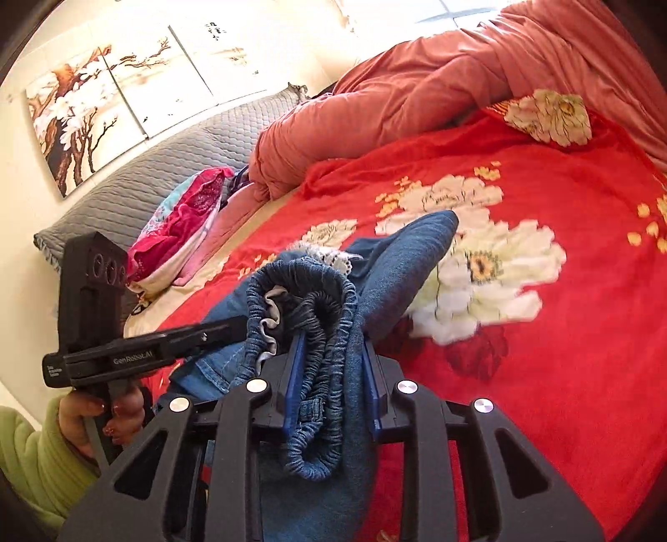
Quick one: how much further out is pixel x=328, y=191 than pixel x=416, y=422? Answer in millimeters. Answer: roughly 527 mm
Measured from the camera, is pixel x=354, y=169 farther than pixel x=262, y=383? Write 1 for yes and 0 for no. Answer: 1
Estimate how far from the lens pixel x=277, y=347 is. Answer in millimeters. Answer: roughly 116 mm
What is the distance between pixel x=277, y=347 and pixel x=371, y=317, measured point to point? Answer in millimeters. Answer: roughly 47 mm
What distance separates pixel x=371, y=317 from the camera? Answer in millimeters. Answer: roughly 119 mm
